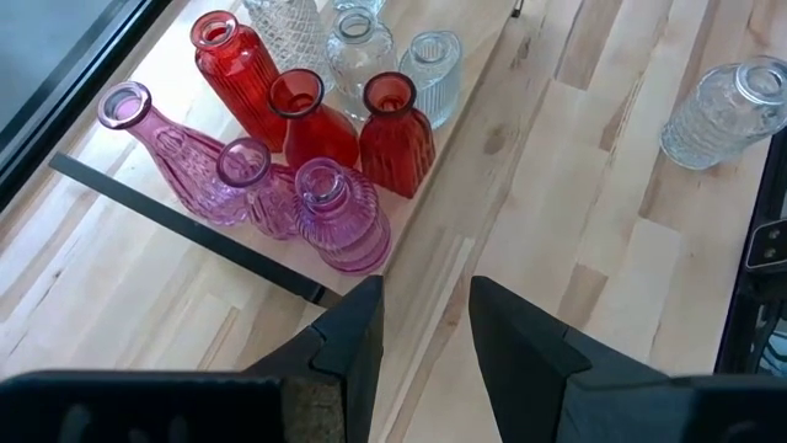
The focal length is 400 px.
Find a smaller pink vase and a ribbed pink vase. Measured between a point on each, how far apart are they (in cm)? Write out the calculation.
Smaller pink vase: at (247, 171), depth: about 26.1 cm
Ribbed pink vase: at (342, 220), depth: about 25.8 cm
Gap in the image plane: about 7.1 cm
Depth gap = 26.1 - 25.8 = 0.3 cm
Total distance = sqrt(gap in the image plane^2 + depth gap^2) = sqrt(7.1^2 + 0.3^2) = 7.1 cm
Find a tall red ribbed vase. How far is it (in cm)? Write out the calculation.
Position in the image: (236, 65)
Opposite edges: (221, 97), (273, 62)
Apparent span = sqrt((273 - 221)^2 + (97 - 62)^2) = 63 px
Real span: about 4.8 cm
Depth = focal length * real span / apparent span = 400 * 4.8 / 63 = 30.5 cm
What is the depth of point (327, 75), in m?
0.389
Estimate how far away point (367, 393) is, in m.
0.078
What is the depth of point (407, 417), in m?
0.348
